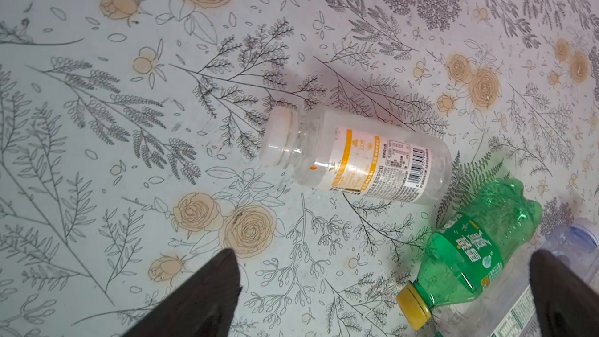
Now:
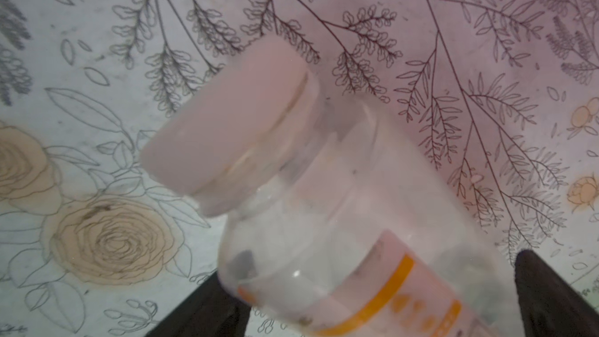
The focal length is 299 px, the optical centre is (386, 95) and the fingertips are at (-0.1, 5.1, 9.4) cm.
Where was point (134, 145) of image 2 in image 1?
[242, 179]
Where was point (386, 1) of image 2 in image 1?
[311, 73]
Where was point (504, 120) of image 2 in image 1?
[384, 91]
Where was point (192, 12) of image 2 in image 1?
[246, 115]
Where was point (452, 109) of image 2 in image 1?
[359, 99]
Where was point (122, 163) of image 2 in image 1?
[240, 189]
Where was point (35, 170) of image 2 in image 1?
[210, 209]
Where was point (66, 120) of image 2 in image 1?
[215, 180]
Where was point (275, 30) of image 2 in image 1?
[276, 105]
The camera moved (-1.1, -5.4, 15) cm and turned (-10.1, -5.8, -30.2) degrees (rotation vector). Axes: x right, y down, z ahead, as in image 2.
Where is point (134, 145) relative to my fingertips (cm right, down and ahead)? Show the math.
Match in image 1: (242, 179)
Lens distortion: small
With the camera's turn undone = (242, 179) rotated by (10.1, 5.8, 30.2) degrees = (270, 53)
Parallax in x = 270 - 134 = 136 px
Pixels from centre = 270 - 386 = -116 px
Depth = (focal length * move right - pixels from centre * move ahead) / parallax = (299 * (-1.1) - (-116) * 15) / 136 = (-328.9 - (-1740)) / 136 = 1411.1 / 136 = 10.4 cm
Right of the camera = (x - centre x) * depth / focal length = (134 - 386) * 10.4 / 299 = -8.8 cm
Down from the camera = (y - centre y) * depth / focal length = (145 - 95) * 10.4 / 299 = 1.7 cm
Offset = (right, down, depth) - fingertips = (-8.8, 1.7, 10.4) - (-0.1, 5.1, 9.4) = (-8.7, -3.4, 1.0) cm
Would closing now pinch that exact spot? no
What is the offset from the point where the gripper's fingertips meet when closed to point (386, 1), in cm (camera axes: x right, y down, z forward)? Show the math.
Match in image 1: (311, 73)
Lens distortion: small, but non-square pixels can throw off triangulation
Depth: about 10.1 cm
Right of the camera: about 0.0 cm
Down from the camera: about -3.0 cm
Offset = (right, down, depth) - fingertips = (0.0, -3.0, 10.1) - (-0.1, 5.1, 9.4) = (0.1, -8.1, 0.7) cm
Would closing now pinch that exact spot? no
